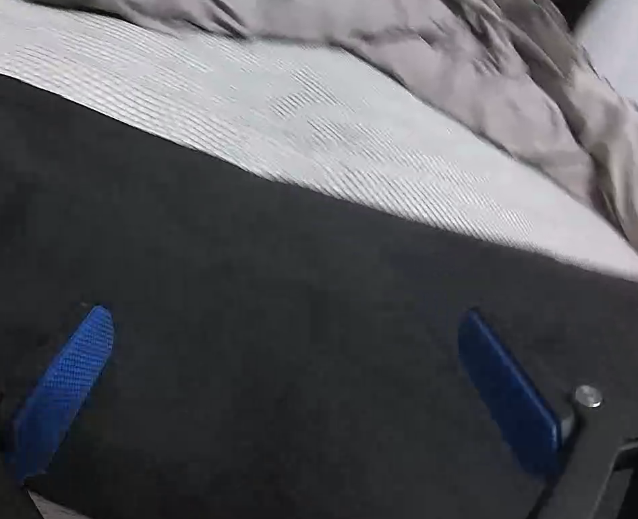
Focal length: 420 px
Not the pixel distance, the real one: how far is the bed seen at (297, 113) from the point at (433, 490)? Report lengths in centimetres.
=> Around 37.8 centimeters, point to point.
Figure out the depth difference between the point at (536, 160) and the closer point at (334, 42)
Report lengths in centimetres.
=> By about 9.8 centimeters.
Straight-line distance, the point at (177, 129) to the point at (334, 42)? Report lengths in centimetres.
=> 38.2 centimeters
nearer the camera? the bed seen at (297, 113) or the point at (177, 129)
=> The point at (177, 129) is closer to the camera.
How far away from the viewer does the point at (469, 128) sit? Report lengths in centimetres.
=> Somewhere near 65.4 centimeters.
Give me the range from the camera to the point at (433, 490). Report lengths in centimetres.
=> The depth is 20.3 centimeters.
